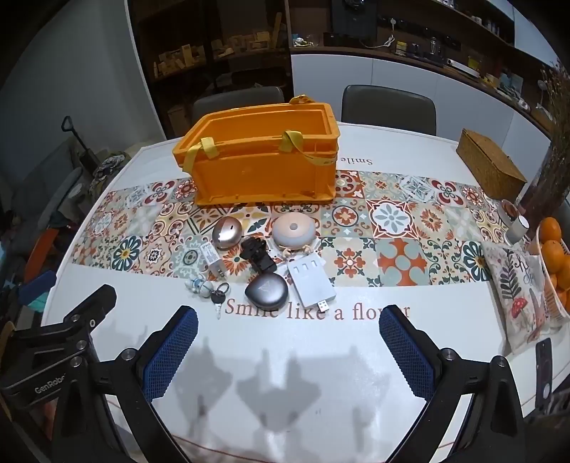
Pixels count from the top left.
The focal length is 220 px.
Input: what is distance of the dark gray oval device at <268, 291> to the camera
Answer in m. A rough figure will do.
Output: 0.29m
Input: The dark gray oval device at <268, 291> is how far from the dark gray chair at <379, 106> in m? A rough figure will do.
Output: 0.72m
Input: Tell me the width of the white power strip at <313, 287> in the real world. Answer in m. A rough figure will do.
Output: 0.05m
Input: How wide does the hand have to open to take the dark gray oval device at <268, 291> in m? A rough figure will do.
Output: 0.05m
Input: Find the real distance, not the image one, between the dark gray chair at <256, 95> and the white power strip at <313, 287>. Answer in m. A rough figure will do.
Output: 0.73m
